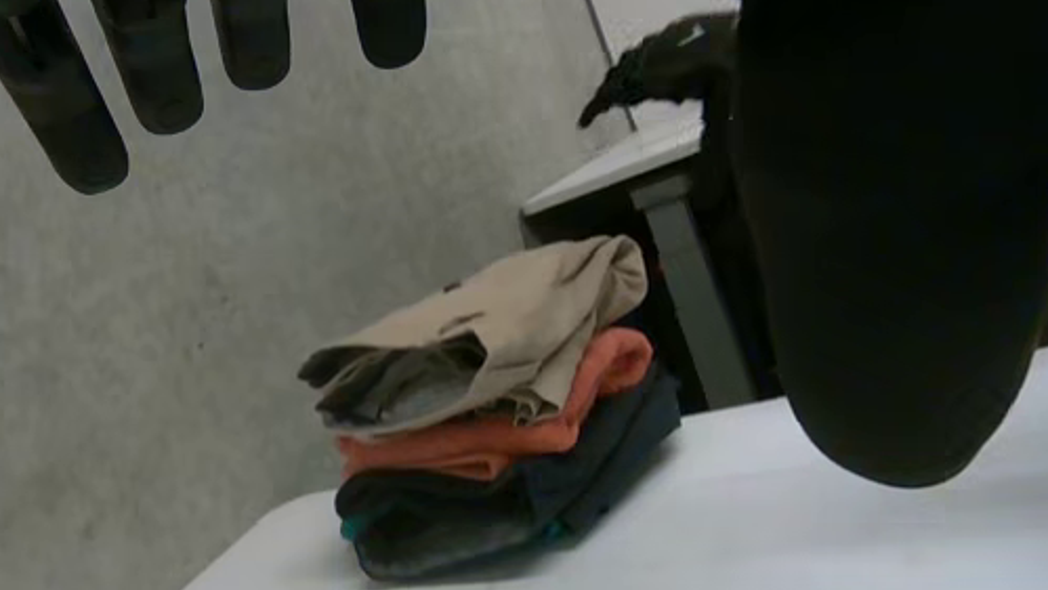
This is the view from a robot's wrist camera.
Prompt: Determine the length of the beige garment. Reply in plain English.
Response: Approximately 0.278m.

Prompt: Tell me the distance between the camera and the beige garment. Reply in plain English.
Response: Approximately 0.528m.

